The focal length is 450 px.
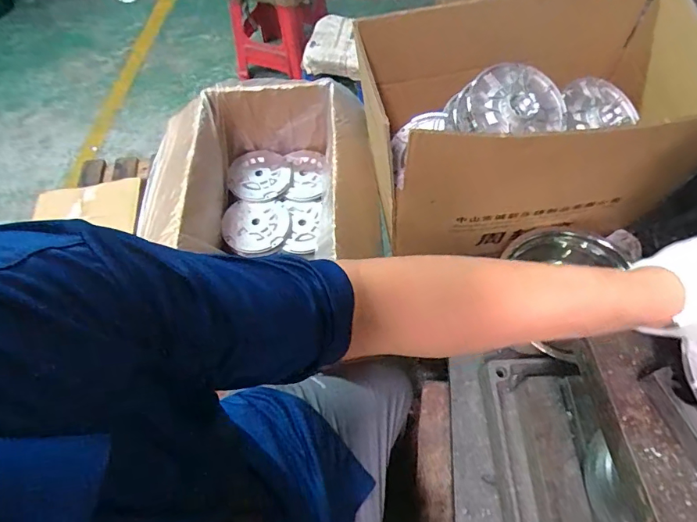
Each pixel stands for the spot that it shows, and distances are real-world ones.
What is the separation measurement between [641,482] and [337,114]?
0.695 meters

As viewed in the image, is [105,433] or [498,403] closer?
[105,433]

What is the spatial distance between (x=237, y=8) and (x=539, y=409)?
1.835m

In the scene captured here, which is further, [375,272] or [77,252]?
[375,272]

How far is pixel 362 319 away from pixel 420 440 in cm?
68.0

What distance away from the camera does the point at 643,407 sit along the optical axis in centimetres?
37.4

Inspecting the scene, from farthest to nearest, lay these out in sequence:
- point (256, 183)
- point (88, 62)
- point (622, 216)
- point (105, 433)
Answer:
point (88, 62) → point (256, 183) → point (622, 216) → point (105, 433)

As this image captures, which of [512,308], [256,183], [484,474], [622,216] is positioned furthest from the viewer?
[256,183]

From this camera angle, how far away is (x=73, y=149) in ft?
6.261

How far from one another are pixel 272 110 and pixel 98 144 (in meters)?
1.329

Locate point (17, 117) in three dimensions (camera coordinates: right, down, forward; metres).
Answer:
(-1.431, -0.620, 1.951)

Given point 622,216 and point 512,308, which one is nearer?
point 512,308

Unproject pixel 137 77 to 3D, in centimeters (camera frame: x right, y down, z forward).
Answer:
(-104.4, -90.5, 222.8)

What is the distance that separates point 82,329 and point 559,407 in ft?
1.938

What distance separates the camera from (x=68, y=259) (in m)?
0.232

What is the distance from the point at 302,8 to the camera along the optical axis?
5.764ft

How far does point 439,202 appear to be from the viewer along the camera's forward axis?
2.190 ft

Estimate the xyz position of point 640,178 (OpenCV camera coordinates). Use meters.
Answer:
(0.424, -0.120, 0.655)

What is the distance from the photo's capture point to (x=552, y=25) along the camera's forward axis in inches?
27.56

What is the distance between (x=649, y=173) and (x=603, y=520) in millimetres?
467

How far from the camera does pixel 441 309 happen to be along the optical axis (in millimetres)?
368

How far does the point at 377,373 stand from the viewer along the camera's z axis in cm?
76.4

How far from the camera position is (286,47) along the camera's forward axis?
1831mm
